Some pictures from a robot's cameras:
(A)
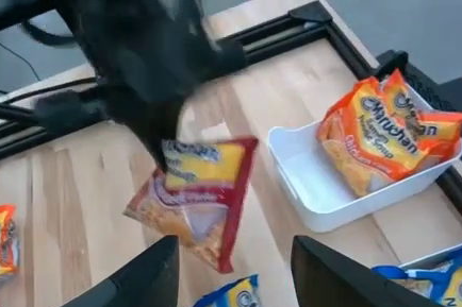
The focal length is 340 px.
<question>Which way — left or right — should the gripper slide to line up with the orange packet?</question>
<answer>right</answer>
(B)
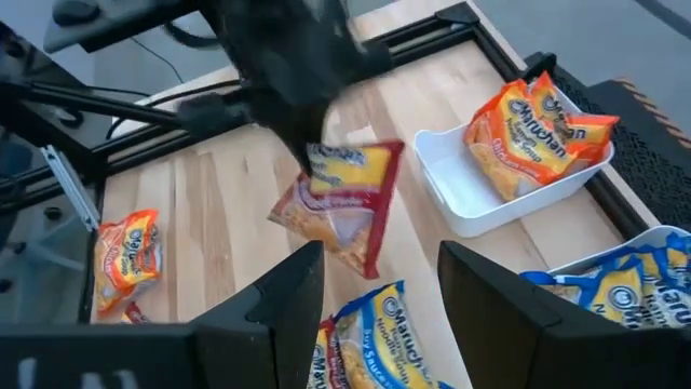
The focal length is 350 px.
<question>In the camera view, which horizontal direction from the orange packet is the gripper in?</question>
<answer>left</answer>
